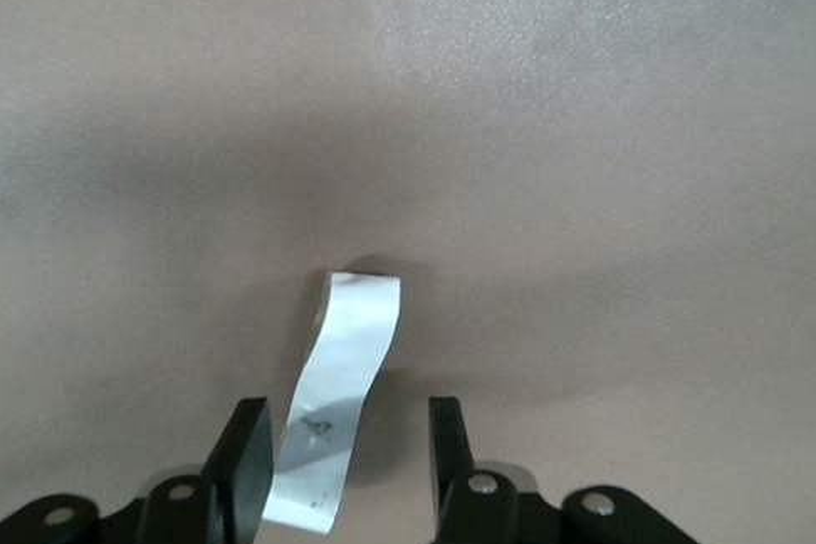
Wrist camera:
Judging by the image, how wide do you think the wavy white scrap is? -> 1.8 centimetres
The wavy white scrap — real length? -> 6.8 centimetres
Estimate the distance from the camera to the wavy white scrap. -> 16.2 centimetres
